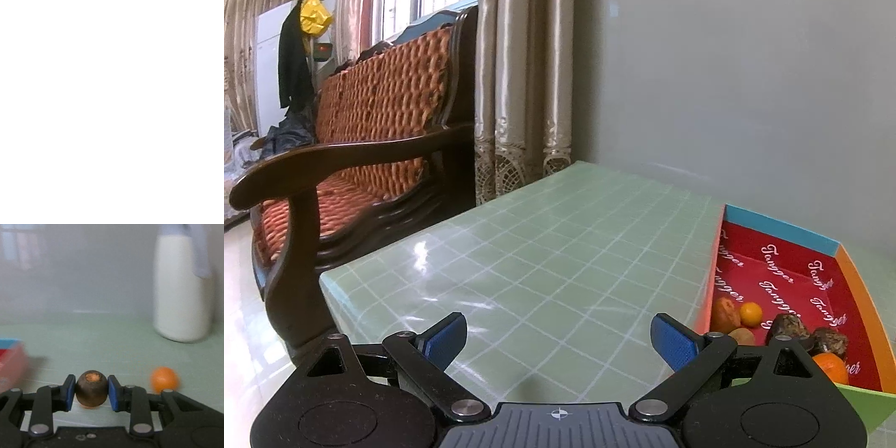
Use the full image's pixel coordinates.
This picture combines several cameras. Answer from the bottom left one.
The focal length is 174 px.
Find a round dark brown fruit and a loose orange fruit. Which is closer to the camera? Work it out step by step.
Round dark brown fruit: at (91, 391), depth ≈ 11.8 cm
Loose orange fruit: at (165, 380), depth ≈ 19.8 cm
Compare the depths: 11.8 < 19.8
Closer to the camera: round dark brown fruit
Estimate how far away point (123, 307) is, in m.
0.445
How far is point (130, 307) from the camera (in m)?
0.440
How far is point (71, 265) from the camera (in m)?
0.432
